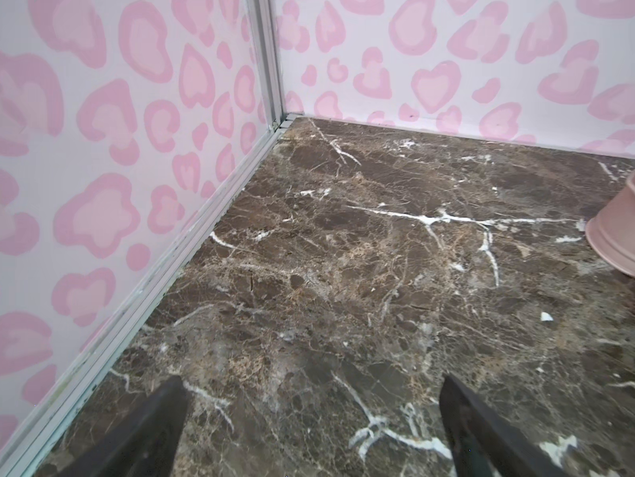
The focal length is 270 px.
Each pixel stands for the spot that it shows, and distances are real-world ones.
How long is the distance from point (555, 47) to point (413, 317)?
0.41 m

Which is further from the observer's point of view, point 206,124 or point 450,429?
point 206,124

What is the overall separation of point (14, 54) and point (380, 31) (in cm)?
43.4

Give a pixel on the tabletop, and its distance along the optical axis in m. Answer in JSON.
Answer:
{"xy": [351, 247], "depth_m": 0.313}

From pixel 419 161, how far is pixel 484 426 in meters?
0.39

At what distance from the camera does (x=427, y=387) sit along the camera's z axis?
0.720 feet

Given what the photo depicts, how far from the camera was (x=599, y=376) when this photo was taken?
220 mm

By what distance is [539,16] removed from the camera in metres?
0.35

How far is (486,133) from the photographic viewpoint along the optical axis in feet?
1.53

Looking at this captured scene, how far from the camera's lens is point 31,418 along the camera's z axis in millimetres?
236

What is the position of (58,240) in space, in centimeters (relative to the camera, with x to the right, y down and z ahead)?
(-25.2, 0.2, 25.5)

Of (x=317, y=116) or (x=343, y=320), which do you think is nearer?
(x=343, y=320)

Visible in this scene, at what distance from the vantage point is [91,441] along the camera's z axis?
206mm

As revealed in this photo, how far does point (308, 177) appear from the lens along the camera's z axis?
0.40 meters

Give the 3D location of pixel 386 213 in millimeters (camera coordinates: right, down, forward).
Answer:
(88, -31, 346)

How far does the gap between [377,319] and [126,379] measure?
0.759ft

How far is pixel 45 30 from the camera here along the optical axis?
0.707 ft

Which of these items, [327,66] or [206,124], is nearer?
[206,124]
